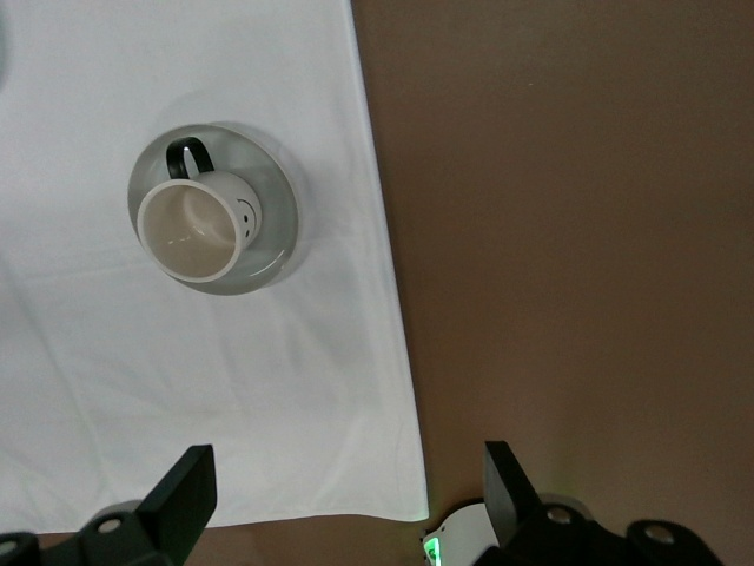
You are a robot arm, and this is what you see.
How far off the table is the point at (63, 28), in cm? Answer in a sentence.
The point at (63, 28) is 0.0 centimeters above the table.
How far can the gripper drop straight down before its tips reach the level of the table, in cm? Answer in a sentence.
To bring its tips level with the table, the hand must descend 35.0 centimeters.
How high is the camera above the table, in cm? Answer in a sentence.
The camera is 47.7 centimeters above the table.
